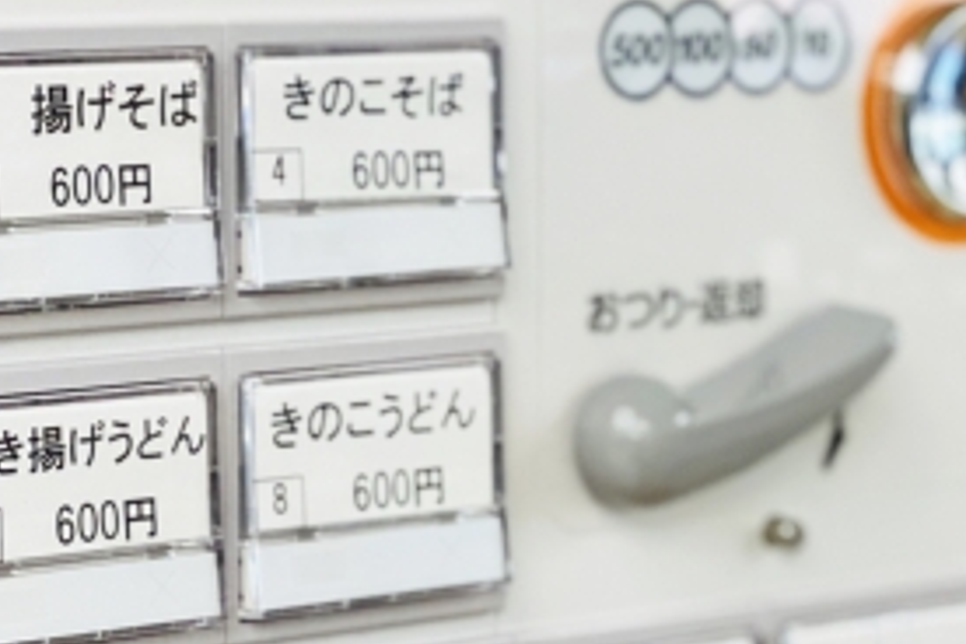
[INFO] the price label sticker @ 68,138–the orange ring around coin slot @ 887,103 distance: 166 millimetres
